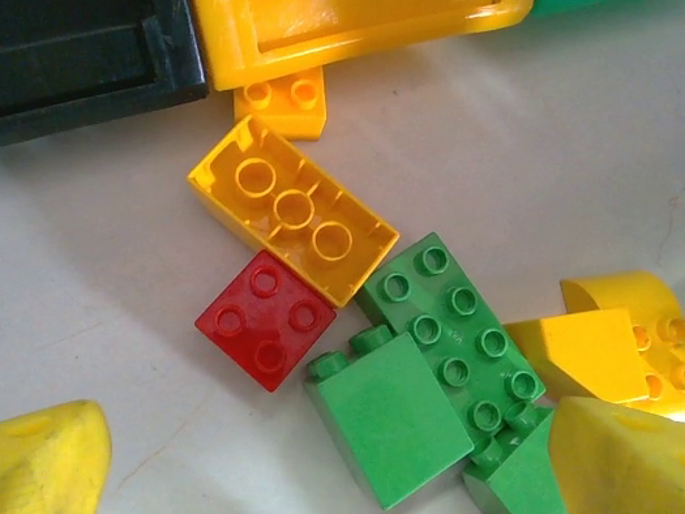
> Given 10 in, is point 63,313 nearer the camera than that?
yes
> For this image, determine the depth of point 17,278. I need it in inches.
6.4 in
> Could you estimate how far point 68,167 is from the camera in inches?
6.8 in
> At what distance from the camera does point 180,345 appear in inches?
6.6 in
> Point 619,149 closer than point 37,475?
no
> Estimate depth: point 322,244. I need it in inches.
6.5 in
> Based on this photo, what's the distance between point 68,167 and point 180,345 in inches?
2.9 in
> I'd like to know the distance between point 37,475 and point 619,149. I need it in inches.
9.1 in
